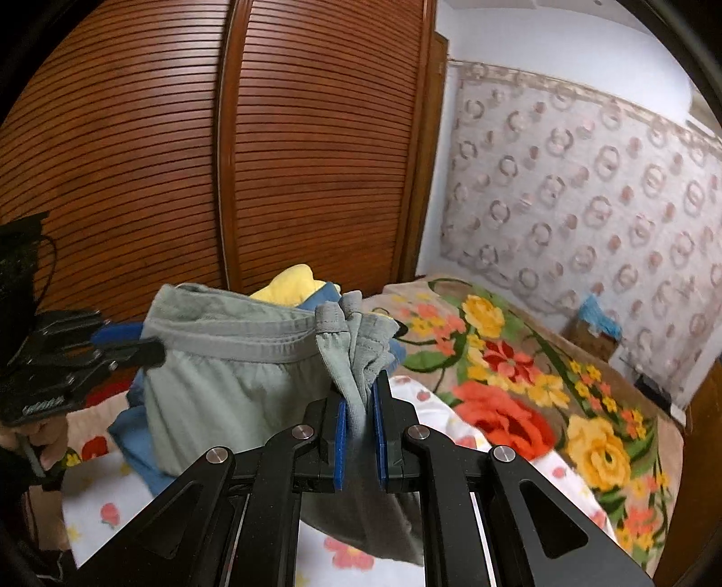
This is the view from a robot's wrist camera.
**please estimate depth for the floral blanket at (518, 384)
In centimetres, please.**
The depth is 68.7cm.

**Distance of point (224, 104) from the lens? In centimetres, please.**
44.2cm from the camera.

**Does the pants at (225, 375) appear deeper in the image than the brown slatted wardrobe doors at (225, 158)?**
No.

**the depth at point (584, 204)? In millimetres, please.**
The depth is 1112mm.

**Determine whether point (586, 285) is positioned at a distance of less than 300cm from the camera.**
Yes.

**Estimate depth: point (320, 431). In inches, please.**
Its depth is about 3.2in.

